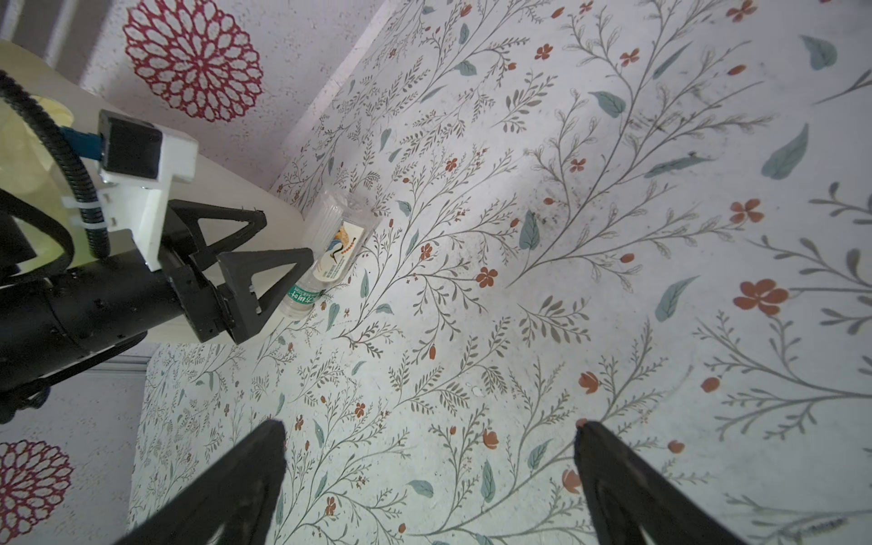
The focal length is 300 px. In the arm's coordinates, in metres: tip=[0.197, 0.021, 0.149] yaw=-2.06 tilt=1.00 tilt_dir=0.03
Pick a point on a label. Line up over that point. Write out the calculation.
Label: pixel (331, 265)
Going straight down, the gripper lands at: (562, 409)
Gap right in the image ≈ -0.223 m
Gap up in the image ≈ 0.134 m
Image right, in the arm's axes = (cos(yaw), sin(yaw)) = (cos(-2.06), sin(-2.06)) = (-0.470, -0.883)
Image up, in the arm's axes = (-sin(yaw), cos(yaw)) = (0.883, -0.470)
Move = gap right · image right + gap up · image up = -0.223 · (-0.470, -0.883) + 0.134 · (0.883, -0.470) = (0.223, 0.134) m
Goal = tip + move = (0.197, 0.021) + (0.223, 0.134) = (0.420, 0.155) m
Length of the move = √(0.223² + 0.134²) = 0.260 m
Lined up before moving (within 0.02 m)? 0.260 ≥ 0.02, so no
